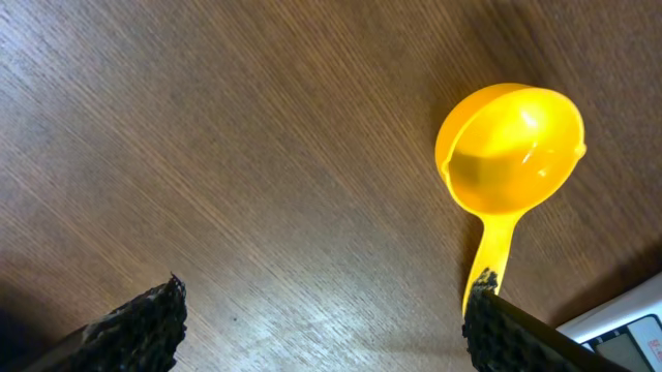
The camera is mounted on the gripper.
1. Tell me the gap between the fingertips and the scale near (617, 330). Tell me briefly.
22.3cm in a straight line.
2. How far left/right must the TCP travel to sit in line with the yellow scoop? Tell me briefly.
Estimate: 9.7cm to the right.
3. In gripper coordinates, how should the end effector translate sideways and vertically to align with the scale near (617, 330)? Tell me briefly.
Move the gripper 18.2cm to the right and 10.2cm down.
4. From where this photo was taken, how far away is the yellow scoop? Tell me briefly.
Depth: 17.9cm.
